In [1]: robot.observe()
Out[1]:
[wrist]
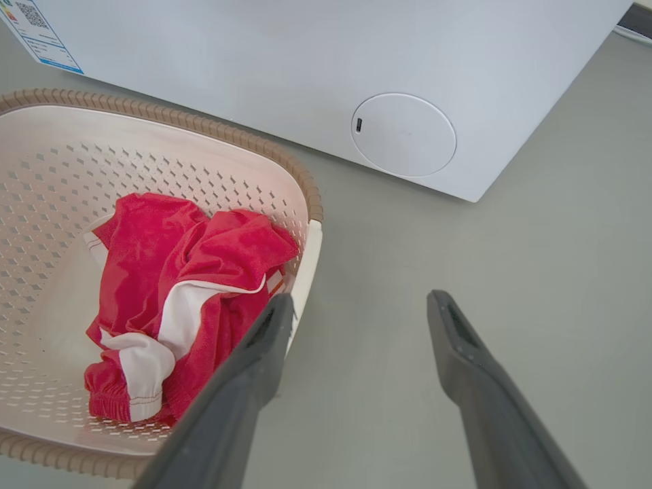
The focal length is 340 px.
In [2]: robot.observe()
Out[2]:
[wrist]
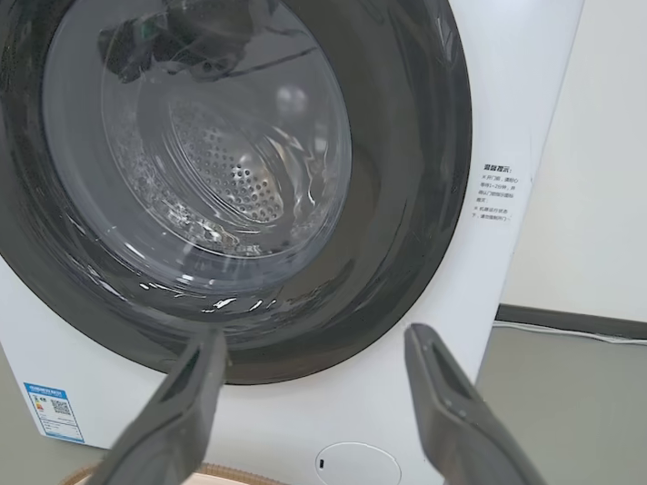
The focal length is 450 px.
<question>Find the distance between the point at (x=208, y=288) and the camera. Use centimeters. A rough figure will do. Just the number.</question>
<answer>48</answer>
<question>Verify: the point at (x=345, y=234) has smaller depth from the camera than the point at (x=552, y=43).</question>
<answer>no</answer>
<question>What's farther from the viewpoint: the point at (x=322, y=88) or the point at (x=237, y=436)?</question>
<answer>point at (x=237, y=436)</answer>
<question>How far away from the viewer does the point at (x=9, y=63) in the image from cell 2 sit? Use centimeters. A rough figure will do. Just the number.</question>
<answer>40</answer>
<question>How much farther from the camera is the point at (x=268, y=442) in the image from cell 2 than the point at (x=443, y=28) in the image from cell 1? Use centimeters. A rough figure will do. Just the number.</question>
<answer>40</answer>
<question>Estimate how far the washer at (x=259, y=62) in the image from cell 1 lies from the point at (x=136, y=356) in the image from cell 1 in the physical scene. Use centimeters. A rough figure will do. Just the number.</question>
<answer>26</answer>
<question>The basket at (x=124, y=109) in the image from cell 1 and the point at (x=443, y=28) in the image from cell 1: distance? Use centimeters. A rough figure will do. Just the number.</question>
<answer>24</answer>
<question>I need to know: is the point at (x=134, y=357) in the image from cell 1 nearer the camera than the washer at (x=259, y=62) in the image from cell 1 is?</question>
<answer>yes</answer>
